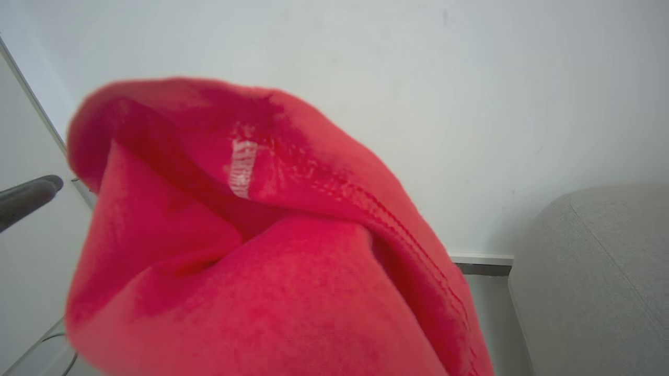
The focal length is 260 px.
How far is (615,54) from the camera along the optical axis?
373mm

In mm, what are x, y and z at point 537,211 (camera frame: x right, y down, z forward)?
(432, 4, 539)

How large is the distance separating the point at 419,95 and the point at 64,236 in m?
0.97

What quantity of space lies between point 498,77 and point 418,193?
0.857 feet

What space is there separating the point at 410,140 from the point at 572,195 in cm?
28.5

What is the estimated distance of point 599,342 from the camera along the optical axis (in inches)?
10.24

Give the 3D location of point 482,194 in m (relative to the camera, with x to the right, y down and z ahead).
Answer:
(0.318, -0.033, 0.549)

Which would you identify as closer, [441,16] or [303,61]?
[441,16]

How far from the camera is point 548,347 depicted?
34.2 cm

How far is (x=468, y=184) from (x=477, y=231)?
0.13m

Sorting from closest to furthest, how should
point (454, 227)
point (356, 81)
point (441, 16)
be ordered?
point (441, 16) < point (356, 81) < point (454, 227)

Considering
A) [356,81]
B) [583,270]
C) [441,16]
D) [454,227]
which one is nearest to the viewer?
[583,270]

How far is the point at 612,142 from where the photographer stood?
17.22 inches

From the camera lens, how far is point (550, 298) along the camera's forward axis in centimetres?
35.4

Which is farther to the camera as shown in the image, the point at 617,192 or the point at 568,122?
the point at 568,122

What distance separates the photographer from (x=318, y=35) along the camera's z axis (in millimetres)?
469

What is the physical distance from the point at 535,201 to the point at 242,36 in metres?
0.69

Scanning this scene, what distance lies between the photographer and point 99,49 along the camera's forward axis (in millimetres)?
585

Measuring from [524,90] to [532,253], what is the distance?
281 millimetres

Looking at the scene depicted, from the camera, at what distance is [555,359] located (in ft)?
1.06

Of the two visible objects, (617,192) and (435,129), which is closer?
(617,192)

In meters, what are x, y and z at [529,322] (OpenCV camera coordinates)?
(0.316, 0.185, 0.407)

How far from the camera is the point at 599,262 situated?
298 mm
